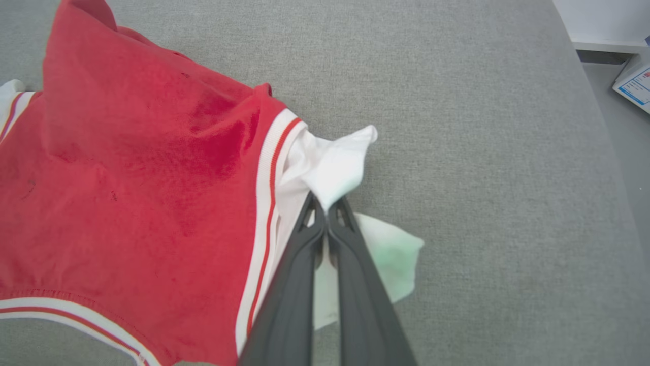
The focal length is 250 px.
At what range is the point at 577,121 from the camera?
20.9 centimetres

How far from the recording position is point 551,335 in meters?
0.159

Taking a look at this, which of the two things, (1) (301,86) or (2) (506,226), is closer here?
(2) (506,226)

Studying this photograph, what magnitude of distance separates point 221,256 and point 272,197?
0.058 meters

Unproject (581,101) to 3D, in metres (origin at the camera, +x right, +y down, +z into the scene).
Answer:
(0.235, -0.071, 0.216)

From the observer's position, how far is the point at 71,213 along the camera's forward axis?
0.590 ft

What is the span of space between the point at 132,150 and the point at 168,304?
104mm

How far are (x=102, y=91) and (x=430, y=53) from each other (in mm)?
258

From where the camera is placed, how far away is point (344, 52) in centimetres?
23.1

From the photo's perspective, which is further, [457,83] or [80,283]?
[457,83]

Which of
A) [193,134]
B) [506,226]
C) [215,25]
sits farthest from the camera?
[215,25]

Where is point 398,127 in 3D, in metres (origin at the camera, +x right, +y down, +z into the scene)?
(0.062, -0.044, 0.206)

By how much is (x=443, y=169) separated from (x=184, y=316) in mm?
212

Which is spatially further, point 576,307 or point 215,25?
point 215,25

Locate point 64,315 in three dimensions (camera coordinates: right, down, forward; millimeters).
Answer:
(-181, 95, 160)

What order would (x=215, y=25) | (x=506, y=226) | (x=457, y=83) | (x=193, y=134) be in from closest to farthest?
(x=193, y=134)
(x=506, y=226)
(x=457, y=83)
(x=215, y=25)

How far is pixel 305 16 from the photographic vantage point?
250 mm

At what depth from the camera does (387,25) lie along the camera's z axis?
0.797ft

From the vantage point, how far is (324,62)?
22.7 centimetres

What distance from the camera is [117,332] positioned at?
0.520ft

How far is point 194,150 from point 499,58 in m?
0.277

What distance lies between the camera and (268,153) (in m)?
0.149

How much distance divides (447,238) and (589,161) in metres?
0.145
